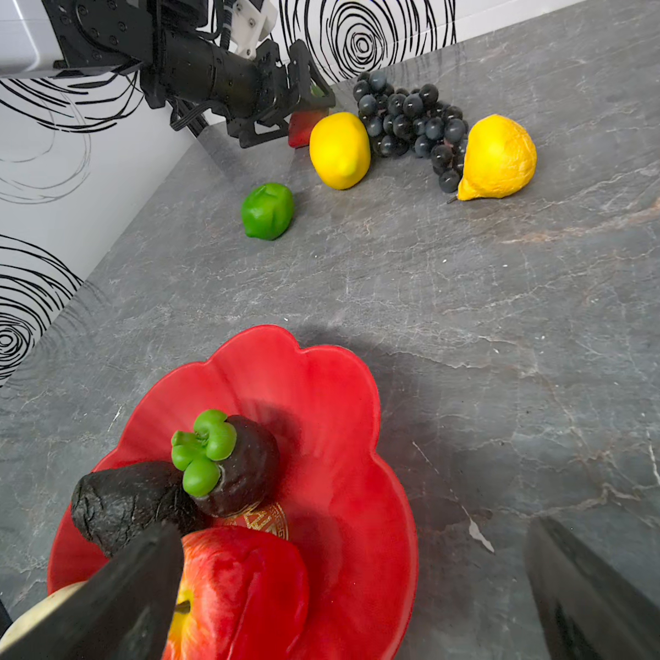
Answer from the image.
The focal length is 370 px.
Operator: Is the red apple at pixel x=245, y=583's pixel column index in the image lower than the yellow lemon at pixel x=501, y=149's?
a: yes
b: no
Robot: a
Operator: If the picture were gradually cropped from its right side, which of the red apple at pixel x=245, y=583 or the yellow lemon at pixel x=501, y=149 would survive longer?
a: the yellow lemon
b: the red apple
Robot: b
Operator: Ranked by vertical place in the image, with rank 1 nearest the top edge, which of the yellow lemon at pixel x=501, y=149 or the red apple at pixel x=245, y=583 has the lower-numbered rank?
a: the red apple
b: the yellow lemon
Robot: b
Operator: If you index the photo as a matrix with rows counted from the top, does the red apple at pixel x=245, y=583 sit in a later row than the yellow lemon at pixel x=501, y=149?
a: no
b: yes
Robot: b
